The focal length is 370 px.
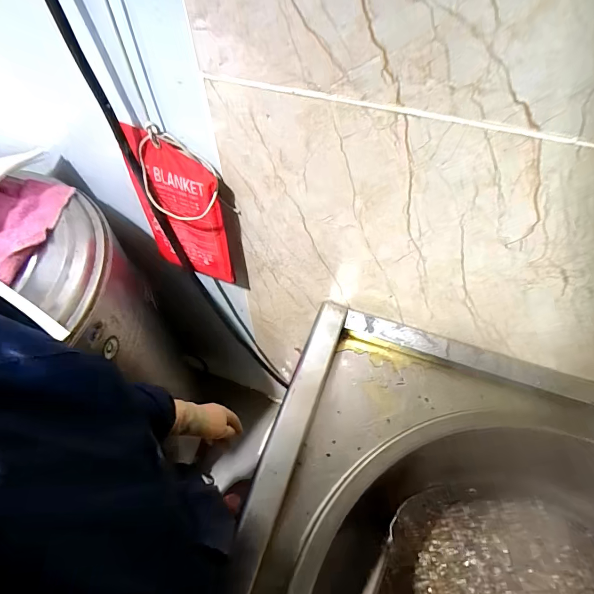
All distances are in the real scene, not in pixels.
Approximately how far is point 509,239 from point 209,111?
0.475 metres

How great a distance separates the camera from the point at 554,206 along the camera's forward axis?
451 millimetres

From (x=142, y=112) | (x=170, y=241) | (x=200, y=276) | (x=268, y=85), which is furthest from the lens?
(x=200, y=276)

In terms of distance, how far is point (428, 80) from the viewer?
389 mm

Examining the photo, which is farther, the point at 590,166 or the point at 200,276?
the point at 200,276

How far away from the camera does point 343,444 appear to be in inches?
26.13

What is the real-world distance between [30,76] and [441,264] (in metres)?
0.839

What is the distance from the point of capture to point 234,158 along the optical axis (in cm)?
57.7

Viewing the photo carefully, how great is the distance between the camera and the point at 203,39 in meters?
0.463

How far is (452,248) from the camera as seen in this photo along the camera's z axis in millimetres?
551

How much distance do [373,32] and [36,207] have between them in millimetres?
649

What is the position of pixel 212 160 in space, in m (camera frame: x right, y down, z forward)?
(-0.145, -0.236, 0.635)

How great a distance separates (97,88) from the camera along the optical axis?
548 mm

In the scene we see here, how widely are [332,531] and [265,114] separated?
612mm

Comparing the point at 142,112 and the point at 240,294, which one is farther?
the point at 240,294

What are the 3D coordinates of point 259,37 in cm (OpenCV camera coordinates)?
(-4.6, -31.5, 44.7)

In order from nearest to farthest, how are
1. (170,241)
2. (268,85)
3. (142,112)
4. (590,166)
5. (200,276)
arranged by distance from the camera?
(590,166) < (268,85) < (142,112) < (170,241) < (200,276)

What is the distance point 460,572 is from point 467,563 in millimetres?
19

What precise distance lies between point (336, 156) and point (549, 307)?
406 mm

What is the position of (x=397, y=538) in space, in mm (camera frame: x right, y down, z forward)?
(174, 415, 632)

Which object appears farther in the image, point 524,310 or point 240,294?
point 240,294

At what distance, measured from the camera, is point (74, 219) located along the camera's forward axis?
2.269ft

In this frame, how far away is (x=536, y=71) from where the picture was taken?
0.352 metres
